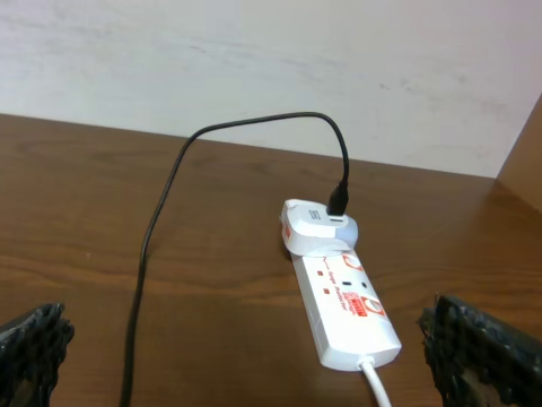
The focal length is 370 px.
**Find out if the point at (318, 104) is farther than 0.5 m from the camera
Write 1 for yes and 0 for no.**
1

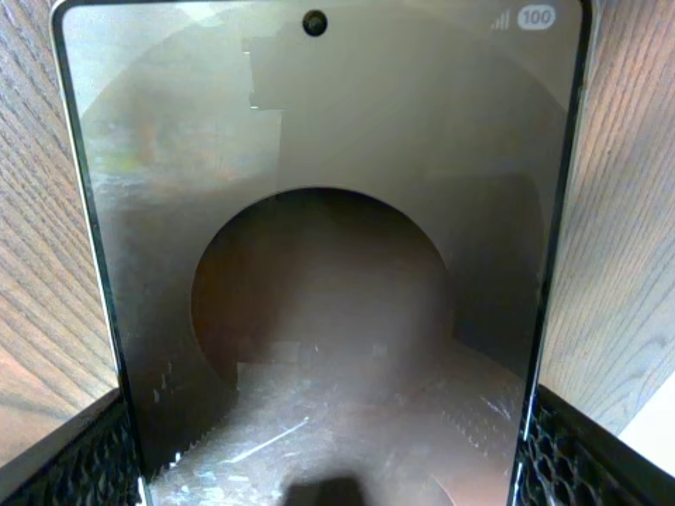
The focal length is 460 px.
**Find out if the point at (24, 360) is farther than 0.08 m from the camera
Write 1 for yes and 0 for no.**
1

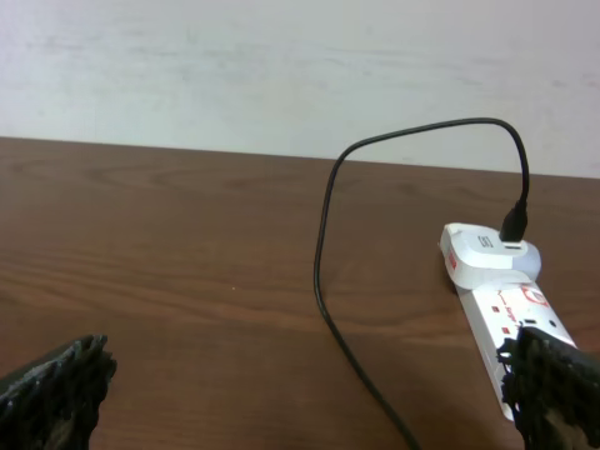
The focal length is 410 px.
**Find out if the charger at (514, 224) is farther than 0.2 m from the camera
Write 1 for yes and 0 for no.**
1

